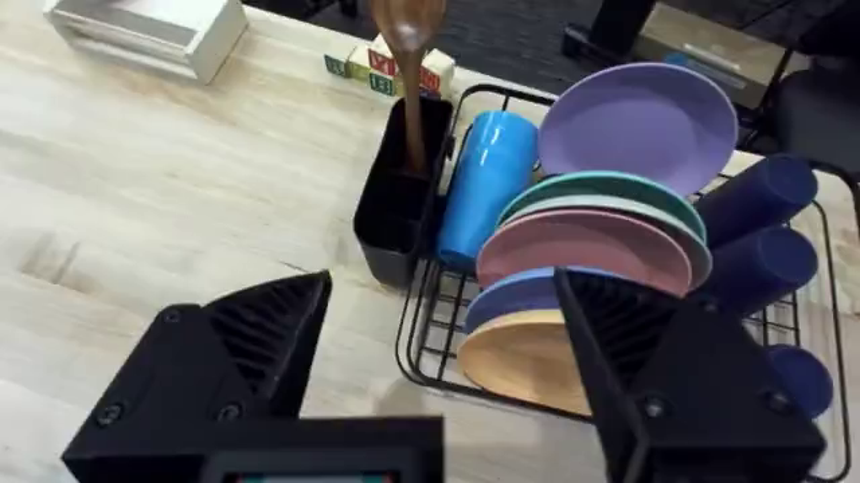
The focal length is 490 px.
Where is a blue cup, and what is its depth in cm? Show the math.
Location: (500, 148)
Opposite edges: (463, 270), (511, 113)
Apparent size = √((511 − 463)² + (270 − 113)²) = 164 px
Real size ≈ 15.9 cm
Distance = focal length × real size ÷ apparent size = 490 × 15.9 ÷ 164 = 47.5 cm
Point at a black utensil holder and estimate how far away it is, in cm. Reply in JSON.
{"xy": [393, 219], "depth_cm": 50.7}
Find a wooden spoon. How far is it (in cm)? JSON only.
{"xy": [407, 19], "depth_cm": 39.0}
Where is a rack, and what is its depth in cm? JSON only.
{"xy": [444, 289], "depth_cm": 50.1}
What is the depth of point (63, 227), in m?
0.50
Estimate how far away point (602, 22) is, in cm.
162.0
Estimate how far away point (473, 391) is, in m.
0.44
